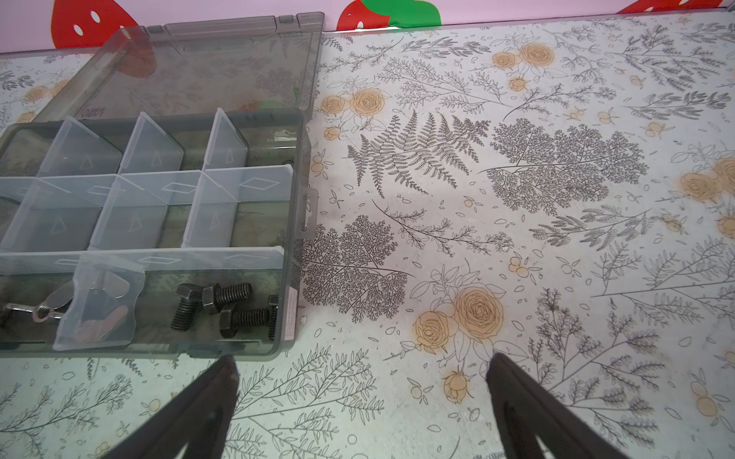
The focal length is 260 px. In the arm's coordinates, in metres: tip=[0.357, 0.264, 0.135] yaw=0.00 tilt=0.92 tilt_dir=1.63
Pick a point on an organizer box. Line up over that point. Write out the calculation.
Organizer box: at (296, 254)
Where the gripper would land: (373, 361)
Error right in the picture ≈ -0.057 m
Error up in the picture ≈ 0.071 m
Picture right, in the arm's axes = (cos(yaw), sin(yaw)) = (cos(0.00), sin(0.00)) = (1.000, 0.000)
Picture up, in the arm's axes = (-sin(yaw), cos(yaw)) = (0.000, 1.000)
Move = error right × picture right + error up × picture up = -0.057 × (1.000, 0.000) + 0.071 × (0.000, 1.000) = (-0.057, 0.071) m
New position = tip + move = (0.357, 0.264) + (-0.057, 0.071) = (0.300, 0.335) m
Distance to move = √((-0.057)² + 0.071²) = 0.091 m
Lined up before the move (within 0.02 m)? 0.091 ≥ 0.02, so no
